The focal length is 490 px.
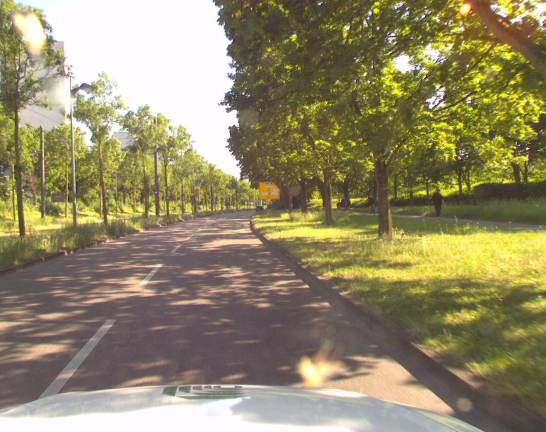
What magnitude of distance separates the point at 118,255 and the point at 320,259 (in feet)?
20.6

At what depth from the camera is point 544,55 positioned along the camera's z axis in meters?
8.18

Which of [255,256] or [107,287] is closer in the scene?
[107,287]

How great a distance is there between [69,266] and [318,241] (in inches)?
314

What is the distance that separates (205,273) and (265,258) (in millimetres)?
3107

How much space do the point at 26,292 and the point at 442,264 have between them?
7937 mm

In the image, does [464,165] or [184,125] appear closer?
[184,125]

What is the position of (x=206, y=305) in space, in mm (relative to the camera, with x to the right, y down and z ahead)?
(-1048, 1318, 7283)

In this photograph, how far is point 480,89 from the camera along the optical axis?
473 inches

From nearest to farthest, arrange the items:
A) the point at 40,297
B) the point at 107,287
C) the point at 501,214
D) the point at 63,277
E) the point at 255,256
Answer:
the point at 40,297, the point at 107,287, the point at 63,277, the point at 255,256, the point at 501,214

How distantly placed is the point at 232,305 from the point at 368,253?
5.90m

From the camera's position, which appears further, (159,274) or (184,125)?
(184,125)

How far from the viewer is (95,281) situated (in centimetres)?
948

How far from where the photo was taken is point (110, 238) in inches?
800

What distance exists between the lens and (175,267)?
1140 cm

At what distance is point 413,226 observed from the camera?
23.2 m

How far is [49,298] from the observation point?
25.0 ft

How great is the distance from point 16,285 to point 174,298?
3572mm

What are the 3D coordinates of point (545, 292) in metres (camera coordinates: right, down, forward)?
(3.60, 1.00, 7.39)

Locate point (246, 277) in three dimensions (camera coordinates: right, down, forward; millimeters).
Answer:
(-614, 1223, 9994)

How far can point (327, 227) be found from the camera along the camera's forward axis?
2471 cm

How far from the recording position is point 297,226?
25.9 m

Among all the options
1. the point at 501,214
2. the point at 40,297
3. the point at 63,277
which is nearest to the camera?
the point at 40,297
